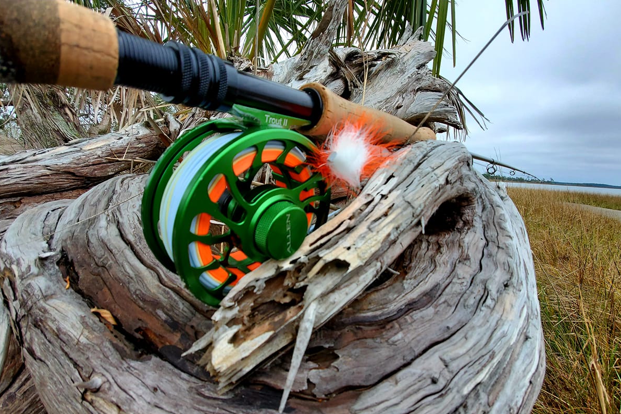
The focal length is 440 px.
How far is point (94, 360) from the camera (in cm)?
22.8
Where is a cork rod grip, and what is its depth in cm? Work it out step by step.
Position in the image: (358, 110)
Edges: (300, 88), (434, 137)
Size in the image = √((434 - 300)² + (137 - 88)²) = 143 px
True size ≈ 8.7 cm
Distance from the camera = focal length × true size / size in the image = 440 × 8.7 / 143 = 26.8 cm
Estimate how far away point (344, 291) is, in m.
0.223
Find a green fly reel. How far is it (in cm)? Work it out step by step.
Position in the image: (230, 200)
Edges: (162, 262), (305, 122)
Size in the image = √((305 - 162)² + (262 - 122)²) = 200 px
True size ≈ 9.7 cm
Distance from the camera = focal length × true size / size in the image = 440 × 9.7 / 200 = 21.3 cm
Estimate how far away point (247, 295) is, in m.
0.210
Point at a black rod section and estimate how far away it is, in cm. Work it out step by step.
Position in the image: (205, 79)
Edges: (119, 57), (321, 111)
Size in the image = √((321 - 119)² + (111 - 57)²) = 209 px
True size ≈ 8.6 cm
Distance from the camera = focal length × true size / size in the image = 440 × 8.6 / 209 = 18.1 cm
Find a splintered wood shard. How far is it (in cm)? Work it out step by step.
Position in the image: (340, 256)
Edges: (208, 364), (469, 157)
Size in the image = √((469 - 208)² + (364 - 157)²) = 333 px
True size ≈ 17.2 cm
Distance from the camera = focal length × true size / size in the image = 440 × 17.2 / 333 = 22.7 cm
